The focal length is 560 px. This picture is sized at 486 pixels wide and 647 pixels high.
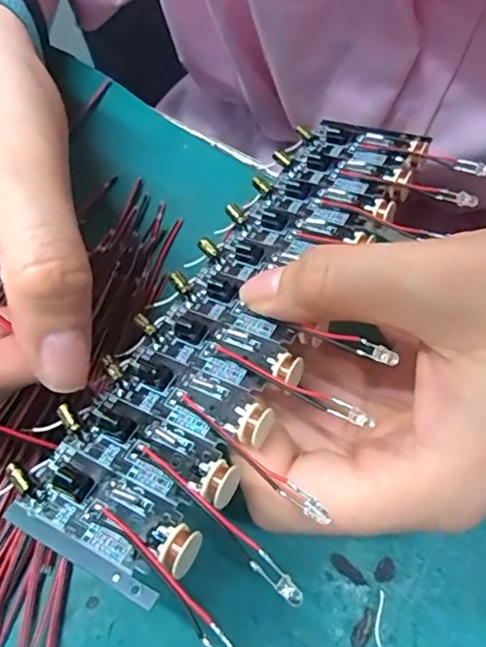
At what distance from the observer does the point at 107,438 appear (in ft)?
0.45

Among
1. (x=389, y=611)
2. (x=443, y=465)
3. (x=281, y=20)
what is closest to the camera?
(x=443, y=465)

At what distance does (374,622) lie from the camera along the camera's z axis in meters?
0.16

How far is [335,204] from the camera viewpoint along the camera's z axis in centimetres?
17.7

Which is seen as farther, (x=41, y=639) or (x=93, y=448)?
(x=41, y=639)

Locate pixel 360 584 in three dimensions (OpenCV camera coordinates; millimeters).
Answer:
(35, 78, 168)

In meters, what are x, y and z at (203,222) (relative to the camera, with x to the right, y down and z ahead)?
(-0.016, -0.042, 0.233)

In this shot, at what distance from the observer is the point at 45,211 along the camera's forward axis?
0.13 m

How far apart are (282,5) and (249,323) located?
124 millimetres

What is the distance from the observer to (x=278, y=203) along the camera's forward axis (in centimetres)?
18.2

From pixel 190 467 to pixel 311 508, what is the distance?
3.1 cm

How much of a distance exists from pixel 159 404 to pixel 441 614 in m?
0.10

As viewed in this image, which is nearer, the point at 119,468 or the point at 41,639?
the point at 119,468

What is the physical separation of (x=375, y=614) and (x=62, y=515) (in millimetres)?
96

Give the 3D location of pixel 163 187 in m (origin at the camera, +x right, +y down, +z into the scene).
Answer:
(-0.033, -0.057, 0.237)

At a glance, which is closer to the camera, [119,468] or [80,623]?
[119,468]

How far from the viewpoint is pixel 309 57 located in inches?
8.51

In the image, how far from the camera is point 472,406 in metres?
0.12

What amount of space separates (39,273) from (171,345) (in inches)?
1.59

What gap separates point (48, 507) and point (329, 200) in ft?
0.39

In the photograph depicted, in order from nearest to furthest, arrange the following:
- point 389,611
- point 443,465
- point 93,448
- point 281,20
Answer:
point 443,465 < point 93,448 < point 389,611 < point 281,20

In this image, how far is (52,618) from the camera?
0.554 ft

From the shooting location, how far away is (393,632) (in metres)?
0.16
